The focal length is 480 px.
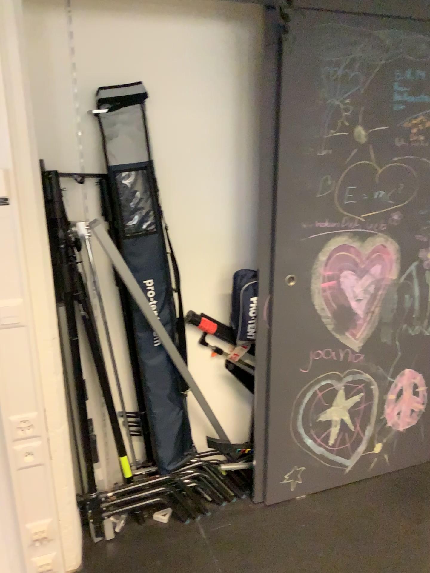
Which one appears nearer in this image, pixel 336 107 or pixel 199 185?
pixel 336 107

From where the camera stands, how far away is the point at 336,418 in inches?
85.1

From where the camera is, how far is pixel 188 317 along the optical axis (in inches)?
82.7

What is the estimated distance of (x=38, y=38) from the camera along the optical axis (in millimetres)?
1634

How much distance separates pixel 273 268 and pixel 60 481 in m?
1.09

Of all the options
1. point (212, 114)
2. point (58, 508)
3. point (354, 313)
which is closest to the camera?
point (58, 508)

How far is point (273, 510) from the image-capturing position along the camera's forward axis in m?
2.12

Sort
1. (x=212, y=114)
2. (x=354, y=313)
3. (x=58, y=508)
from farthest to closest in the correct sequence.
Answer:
(x=354, y=313), (x=212, y=114), (x=58, y=508)

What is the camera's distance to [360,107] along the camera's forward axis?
1.78 meters

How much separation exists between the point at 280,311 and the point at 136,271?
0.59 metres

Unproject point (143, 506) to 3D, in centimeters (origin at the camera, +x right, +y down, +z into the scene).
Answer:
(-31, 98, 206)

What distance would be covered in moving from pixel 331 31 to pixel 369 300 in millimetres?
1059

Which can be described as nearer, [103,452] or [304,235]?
[304,235]

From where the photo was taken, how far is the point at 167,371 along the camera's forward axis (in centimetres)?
194

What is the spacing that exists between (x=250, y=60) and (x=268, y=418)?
149cm

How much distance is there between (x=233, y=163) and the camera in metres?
1.99

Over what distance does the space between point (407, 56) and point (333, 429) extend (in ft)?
5.21

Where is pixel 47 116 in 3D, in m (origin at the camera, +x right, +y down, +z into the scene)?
(-0.60, -0.59, 1.71)

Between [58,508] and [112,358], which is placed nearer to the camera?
[58,508]

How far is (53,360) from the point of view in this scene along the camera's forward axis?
1.60 meters

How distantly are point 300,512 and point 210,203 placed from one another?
141 centimetres

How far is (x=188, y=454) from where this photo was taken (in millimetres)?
2145

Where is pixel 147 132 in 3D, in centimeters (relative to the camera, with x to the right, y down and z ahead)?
(-25, -57, 181)
